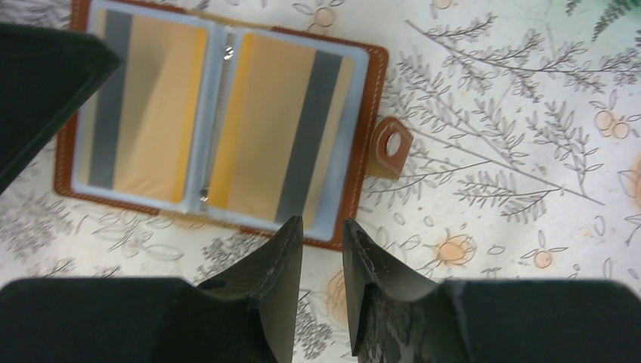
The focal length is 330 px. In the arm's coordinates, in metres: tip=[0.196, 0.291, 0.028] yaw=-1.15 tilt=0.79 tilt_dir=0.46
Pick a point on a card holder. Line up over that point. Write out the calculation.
Card holder: pixel (210, 139)
Spot straight below the gripper: (323, 219)
Offset right in the picture ~ -0.055 m
Offset up in the picture ~ 0.040 m
Picture right, in the arm's axes = (cos(yaw), sin(yaw)) = (cos(-1.15), sin(-1.15)) = (0.408, -0.913)
Picture up, in the arm's axes = (-sin(yaw), cos(yaw)) = (0.913, 0.408)
Move = offset right * picture right + offset up * picture up = -0.055 * (0.408, -0.913) + 0.040 * (0.913, 0.408) = (0.014, 0.067) m
Goal = tip + move = (0.196, 0.291) + (0.014, 0.067) = (0.210, 0.358) m
Distance to move = sqrt(0.014**2 + 0.067**2) = 0.068 m
Lined up already (within 0.02 m)? 0.068 >= 0.02, so no
